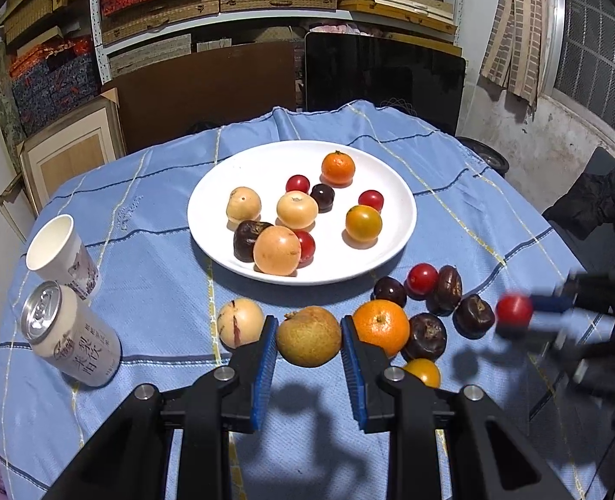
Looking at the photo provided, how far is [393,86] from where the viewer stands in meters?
1.110

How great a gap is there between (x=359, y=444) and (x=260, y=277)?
152 millimetres

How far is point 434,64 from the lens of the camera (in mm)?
1048

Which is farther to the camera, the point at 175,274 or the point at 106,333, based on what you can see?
the point at 175,274

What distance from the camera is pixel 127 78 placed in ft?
2.539

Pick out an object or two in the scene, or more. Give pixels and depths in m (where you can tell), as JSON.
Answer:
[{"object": "white plate", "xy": [225, 250]}, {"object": "brown-green round fruit", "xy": [309, 336], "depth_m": 0.102}, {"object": "pale fruit", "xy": [239, 322], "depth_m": 0.185}, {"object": "drink can", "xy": [73, 335]}, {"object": "paper cup", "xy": [60, 250]}, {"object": "red tomato", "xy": [421, 277], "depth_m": 0.226}]

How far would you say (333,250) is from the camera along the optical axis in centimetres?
26.8

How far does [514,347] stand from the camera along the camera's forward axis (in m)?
0.194

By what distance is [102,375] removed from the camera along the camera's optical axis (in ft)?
0.514

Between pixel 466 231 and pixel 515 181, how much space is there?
139.0cm

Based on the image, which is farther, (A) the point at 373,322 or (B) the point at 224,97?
(B) the point at 224,97

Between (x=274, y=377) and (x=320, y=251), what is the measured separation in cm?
13.1

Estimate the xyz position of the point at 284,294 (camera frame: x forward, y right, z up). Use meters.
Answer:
(0.239, -0.021, -0.041)

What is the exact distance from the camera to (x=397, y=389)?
0.222ft

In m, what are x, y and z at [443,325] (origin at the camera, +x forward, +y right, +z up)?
(0.198, 0.116, -0.064)

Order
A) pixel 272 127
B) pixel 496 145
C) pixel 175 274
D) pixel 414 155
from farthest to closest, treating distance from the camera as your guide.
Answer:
pixel 496 145 > pixel 272 127 > pixel 414 155 > pixel 175 274

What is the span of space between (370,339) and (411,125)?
0.522 m

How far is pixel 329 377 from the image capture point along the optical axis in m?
0.188
